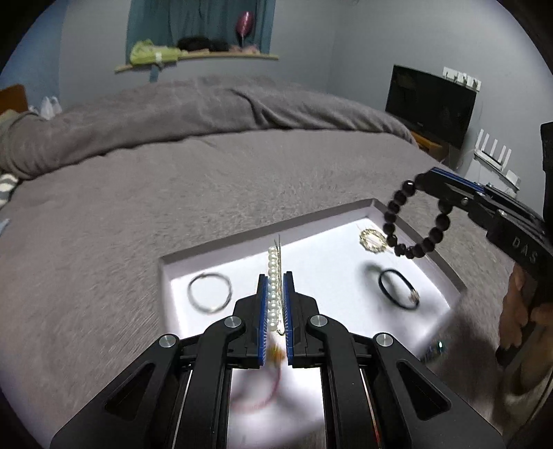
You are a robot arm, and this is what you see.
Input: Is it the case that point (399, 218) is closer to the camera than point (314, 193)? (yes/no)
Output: Yes.
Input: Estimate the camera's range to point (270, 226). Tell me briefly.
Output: That's 23.2cm.
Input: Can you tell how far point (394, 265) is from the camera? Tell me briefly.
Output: I'd say 23.7cm.
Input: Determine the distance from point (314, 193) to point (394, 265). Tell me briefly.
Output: Around 17.5cm, point to point.
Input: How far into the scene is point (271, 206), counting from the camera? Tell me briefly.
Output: About 31.4cm.
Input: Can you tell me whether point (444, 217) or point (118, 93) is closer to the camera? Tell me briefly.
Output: Point (444, 217) is in front.
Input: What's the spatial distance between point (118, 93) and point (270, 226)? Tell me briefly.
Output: Somewhere around 115.6cm.
